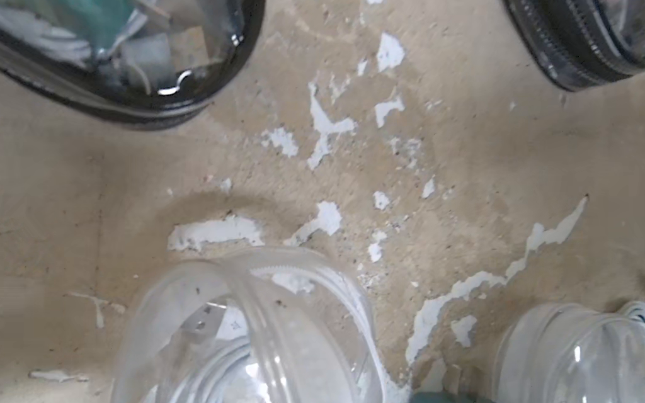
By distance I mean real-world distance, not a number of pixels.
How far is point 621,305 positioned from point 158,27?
0.29 metres

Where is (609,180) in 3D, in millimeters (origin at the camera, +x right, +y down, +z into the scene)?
(167, -9, 261)

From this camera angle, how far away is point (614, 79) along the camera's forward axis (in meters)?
0.23

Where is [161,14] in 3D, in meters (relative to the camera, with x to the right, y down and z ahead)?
(-0.049, -0.052, 0.135)

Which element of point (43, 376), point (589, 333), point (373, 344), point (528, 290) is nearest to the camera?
point (43, 376)

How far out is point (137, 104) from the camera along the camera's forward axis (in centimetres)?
12.1

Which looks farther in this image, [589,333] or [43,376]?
[589,333]

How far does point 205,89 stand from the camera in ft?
0.42

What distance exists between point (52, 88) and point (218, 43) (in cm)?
4.8

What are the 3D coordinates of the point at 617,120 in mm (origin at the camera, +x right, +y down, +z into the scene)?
(171, -41, 265)

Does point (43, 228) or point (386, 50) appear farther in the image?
point (386, 50)

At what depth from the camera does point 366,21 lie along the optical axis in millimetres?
194

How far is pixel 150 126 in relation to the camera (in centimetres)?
14.9

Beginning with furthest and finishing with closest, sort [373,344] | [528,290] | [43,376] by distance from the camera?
[528,290] > [373,344] > [43,376]

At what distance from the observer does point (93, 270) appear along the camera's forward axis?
14.2 cm

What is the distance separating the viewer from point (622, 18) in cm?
21.1

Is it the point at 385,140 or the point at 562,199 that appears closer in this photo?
the point at 385,140

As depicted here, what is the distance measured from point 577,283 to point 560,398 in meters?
0.08

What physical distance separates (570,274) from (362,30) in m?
0.17

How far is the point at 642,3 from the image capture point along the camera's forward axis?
219mm

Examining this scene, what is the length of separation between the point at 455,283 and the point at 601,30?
12.3 cm

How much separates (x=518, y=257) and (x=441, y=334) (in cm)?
6.1

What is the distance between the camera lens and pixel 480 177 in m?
0.22
